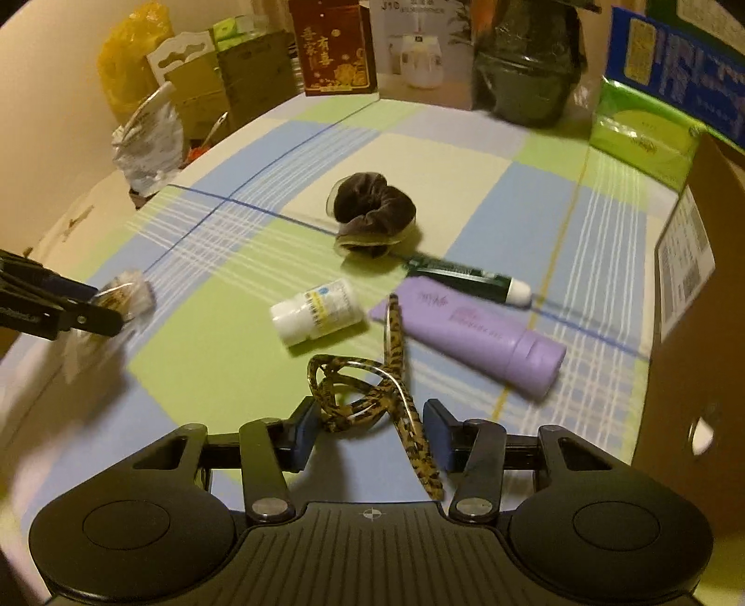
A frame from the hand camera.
Q1. Drawing a vertical divider line midway between the white pill bottle at x=321, y=310 and the purple tube, which side of it is the white pill bottle at x=321, y=310 on, right or left?
[A] left
[B] right
A1. A

Q2. To have a horizontal scan of the image reach the white pill bottle at x=321, y=310 before the purple tube, should it begin at the left or right edge?
[A] left
[B] right
A2. A

